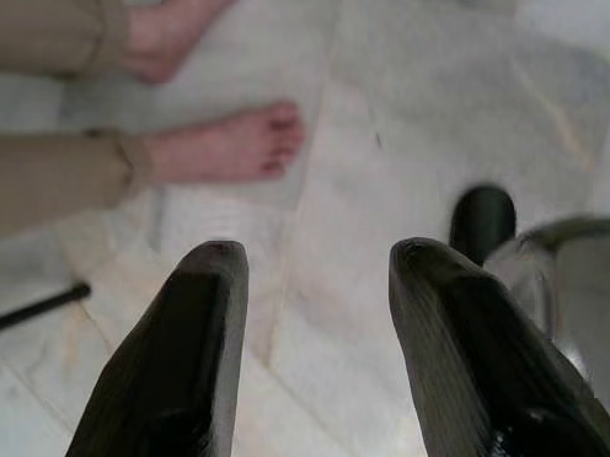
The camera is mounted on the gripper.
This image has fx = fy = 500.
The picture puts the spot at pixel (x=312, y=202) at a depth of 64.8 cm.
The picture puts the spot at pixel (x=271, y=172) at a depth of 64.2 cm.
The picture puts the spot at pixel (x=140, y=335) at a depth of 6.7 cm.
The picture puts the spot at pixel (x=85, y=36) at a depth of 48.6 cm.
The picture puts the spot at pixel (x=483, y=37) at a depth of 58.7 cm.
